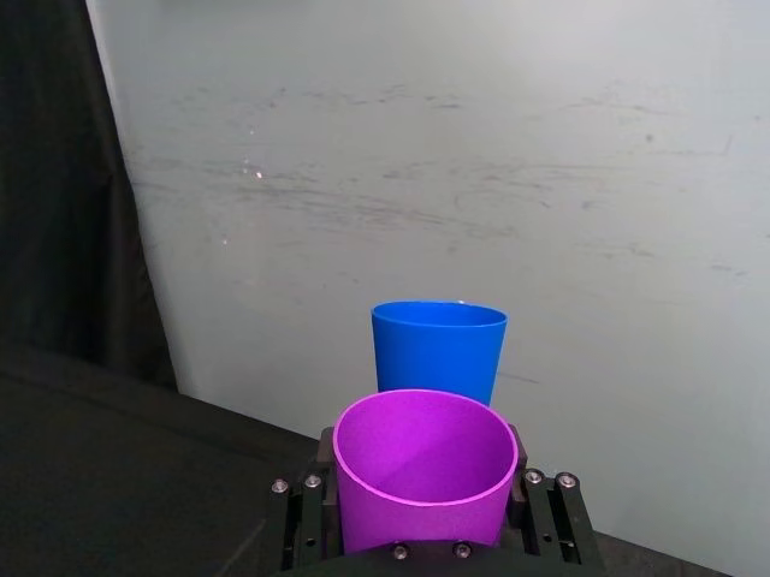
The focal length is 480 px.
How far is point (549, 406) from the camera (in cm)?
59.5
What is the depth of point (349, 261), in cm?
66.8
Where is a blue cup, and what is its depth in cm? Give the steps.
Position in the image: (439, 346)
Edge pixels: (373, 340), (500, 356)
Apparent size = sqrt((500 - 373)**2 + (356 - 340)**2) = 128 px
Physical size ~ 6.2 cm
Depth = focal length * physical size / apparent size = 480 * 6.2 / 128 = 23.2 cm
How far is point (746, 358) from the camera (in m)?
0.477
